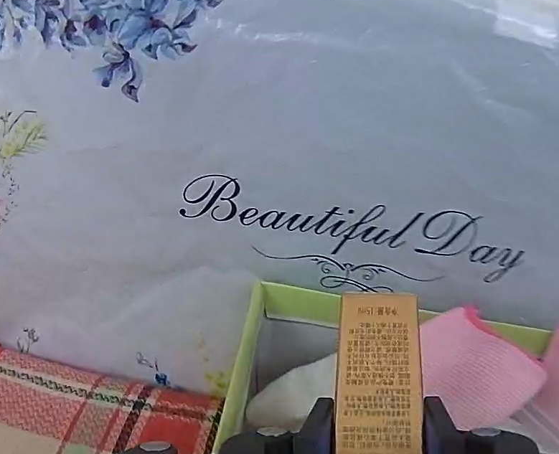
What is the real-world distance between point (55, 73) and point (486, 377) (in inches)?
9.89

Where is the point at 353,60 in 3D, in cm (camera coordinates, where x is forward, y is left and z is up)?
(22.2, -3.0, 7.2)

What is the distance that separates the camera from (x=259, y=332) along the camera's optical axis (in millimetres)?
266

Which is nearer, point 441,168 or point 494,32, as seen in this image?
point 494,32

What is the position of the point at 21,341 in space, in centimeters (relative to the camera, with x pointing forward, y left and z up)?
(33.8, 18.4, -7.4)

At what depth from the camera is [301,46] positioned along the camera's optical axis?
0.728ft

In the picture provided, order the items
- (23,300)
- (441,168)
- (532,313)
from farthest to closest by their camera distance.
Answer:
(23,300) → (532,313) → (441,168)

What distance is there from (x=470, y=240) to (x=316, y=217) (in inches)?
3.05

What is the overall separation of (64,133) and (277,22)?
0.119m

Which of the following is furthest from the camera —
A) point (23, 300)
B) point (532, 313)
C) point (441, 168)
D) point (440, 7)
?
point (23, 300)

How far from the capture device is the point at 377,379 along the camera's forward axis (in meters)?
0.136

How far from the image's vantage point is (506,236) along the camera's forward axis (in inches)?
9.79

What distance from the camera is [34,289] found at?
30.9 cm

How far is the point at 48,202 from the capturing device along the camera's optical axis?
27.4 centimetres

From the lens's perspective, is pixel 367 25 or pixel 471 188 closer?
pixel 367 25

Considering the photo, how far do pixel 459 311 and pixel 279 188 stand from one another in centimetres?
11.1

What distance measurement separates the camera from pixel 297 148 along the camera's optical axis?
244 millimetres

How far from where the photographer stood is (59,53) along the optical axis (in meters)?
0.235

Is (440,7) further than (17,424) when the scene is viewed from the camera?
No

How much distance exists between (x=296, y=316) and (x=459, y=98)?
0.138 m

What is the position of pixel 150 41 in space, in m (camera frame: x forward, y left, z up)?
(0.228, 0.061, 0.084)

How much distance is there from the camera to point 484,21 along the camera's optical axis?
20.5cm

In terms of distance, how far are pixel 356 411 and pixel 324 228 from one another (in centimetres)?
14.0
